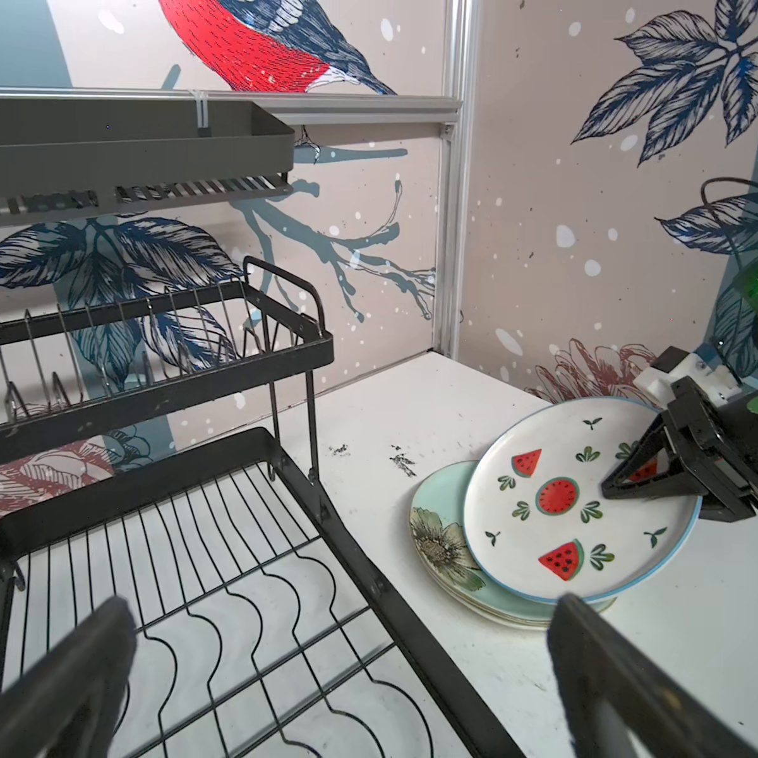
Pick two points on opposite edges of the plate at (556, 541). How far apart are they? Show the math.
Physical span ~ 17.6 cm
Edges: (529, 416), (619, 592)
Apparent span = sqrt((619 - 529)**2 + (592 - 416)**2) = 198 px
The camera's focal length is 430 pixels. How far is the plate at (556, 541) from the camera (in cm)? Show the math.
Distance from the camera = focal length * physical span / apparent span = 430 * 17.6 / 198 = 38.2 cm
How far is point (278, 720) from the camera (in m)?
0.309
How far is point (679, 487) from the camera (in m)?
0.314
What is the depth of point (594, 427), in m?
0.416
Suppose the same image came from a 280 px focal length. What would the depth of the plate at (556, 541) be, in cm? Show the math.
Distance from the camera = focal length * physical span / apparent span = 280 * 17.6 / 198 = 24.9 cm
